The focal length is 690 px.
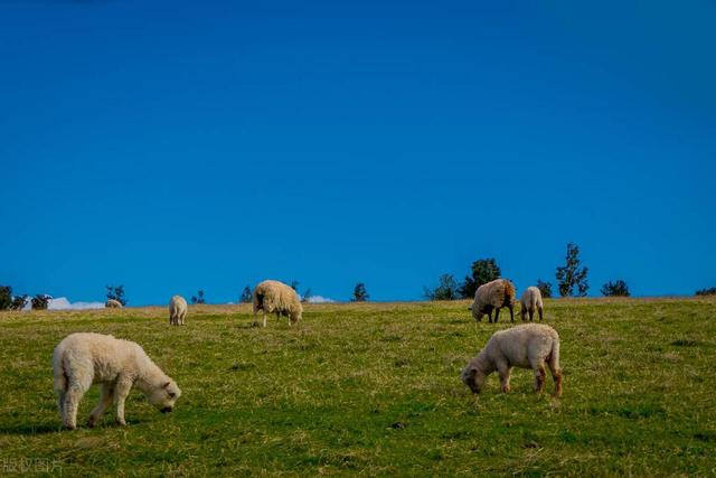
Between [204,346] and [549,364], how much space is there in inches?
566

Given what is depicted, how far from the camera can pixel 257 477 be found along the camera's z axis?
10.2m

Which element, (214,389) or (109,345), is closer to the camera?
(109,345)

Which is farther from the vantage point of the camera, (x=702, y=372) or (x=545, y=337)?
(x=702, y=372)

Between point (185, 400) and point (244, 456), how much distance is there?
17.5 ft

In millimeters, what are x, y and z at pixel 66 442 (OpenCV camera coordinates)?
(-5083, 3551, 12117)

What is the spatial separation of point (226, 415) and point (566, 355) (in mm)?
11510

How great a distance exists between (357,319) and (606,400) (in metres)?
24.7

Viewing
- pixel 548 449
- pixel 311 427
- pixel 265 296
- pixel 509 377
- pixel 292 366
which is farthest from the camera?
pixel 265 296

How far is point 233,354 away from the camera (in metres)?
23.6

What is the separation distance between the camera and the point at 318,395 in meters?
16.2

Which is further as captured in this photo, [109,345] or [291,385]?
[291,385]

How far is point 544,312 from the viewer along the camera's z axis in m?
39.2

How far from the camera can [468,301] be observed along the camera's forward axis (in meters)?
59.6

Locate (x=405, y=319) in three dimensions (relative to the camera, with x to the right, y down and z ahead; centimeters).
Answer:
(257, 435, 3753)

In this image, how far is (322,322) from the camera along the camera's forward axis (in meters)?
36.0

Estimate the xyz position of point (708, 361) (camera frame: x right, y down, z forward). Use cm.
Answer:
(1015, 353, 2011)

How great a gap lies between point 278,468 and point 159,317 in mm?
41960

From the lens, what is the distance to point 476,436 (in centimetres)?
1217

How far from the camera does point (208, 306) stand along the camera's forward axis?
66688 mm

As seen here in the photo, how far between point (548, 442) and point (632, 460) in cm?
141

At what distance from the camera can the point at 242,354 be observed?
2350 centimetres

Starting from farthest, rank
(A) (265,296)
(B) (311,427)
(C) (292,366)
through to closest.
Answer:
(A) (265,296)
(C) (292,366)
(B) (311,427)
